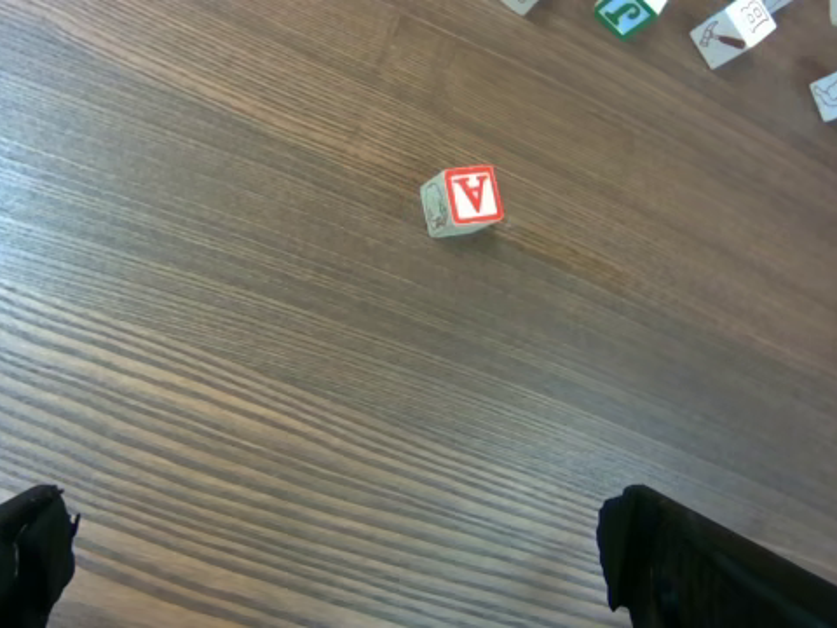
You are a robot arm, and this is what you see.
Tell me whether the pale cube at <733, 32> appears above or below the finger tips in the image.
above
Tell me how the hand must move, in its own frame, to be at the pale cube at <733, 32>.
right 0.248 metres, then up 0.077 metres, then forward 0.330 metres
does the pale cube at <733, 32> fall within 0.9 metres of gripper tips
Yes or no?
yes
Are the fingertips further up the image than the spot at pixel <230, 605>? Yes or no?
yes
